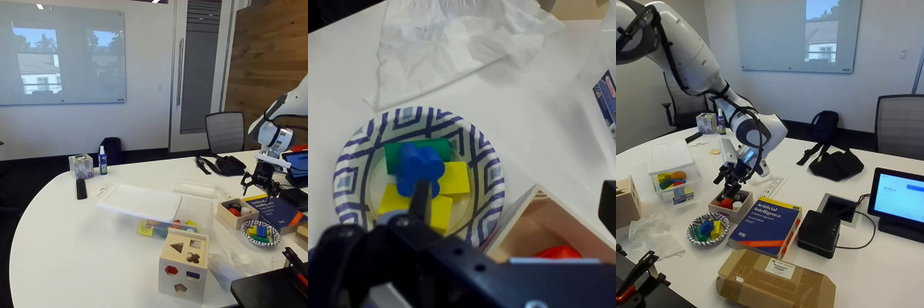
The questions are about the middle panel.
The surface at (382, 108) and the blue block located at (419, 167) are 115 millimetres apart.
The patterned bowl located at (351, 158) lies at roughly 268 millimetres from the camera.
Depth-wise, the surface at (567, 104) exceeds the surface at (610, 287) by 309 millimetres.
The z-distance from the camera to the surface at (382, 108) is 336 millimetres.
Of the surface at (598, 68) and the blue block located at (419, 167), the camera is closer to the blue block located at (419, 167).
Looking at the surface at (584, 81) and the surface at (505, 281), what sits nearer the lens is the surface at (505, 281).
